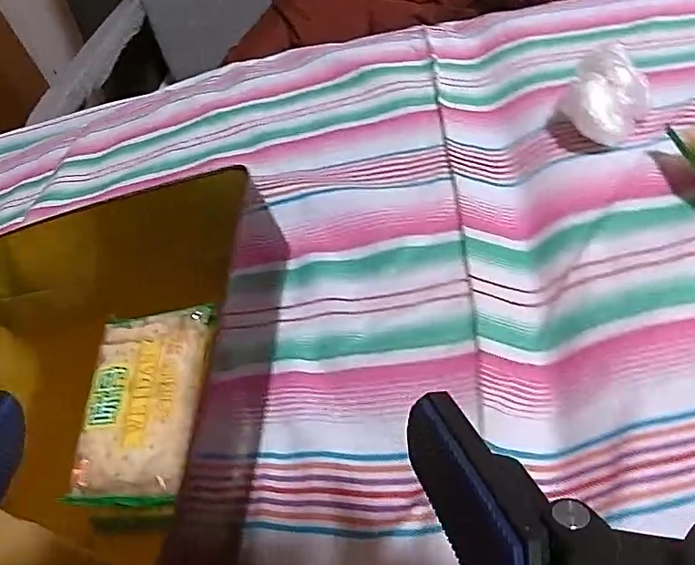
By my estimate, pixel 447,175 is 29cm from the camera.
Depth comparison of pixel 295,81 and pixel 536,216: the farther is pixel 295,81.
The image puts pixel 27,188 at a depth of 46cm.
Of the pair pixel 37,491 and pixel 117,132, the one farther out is pixel 117,132.
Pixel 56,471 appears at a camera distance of 24cm.
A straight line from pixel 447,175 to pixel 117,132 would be 32cm long.
